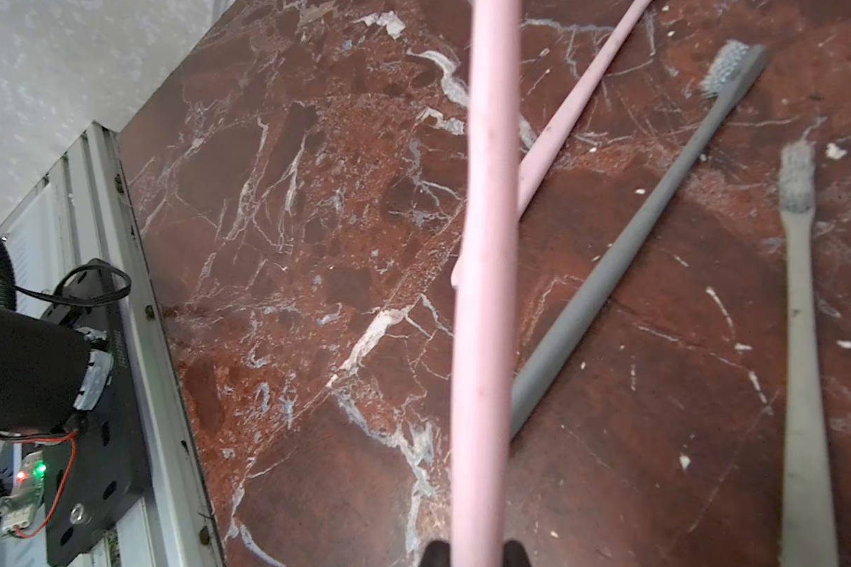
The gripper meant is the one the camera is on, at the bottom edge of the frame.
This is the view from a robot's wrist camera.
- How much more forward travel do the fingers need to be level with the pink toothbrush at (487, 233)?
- 0.6 cm
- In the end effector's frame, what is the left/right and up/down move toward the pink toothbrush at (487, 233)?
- 0.2 cm to the right and 6.3 cm up
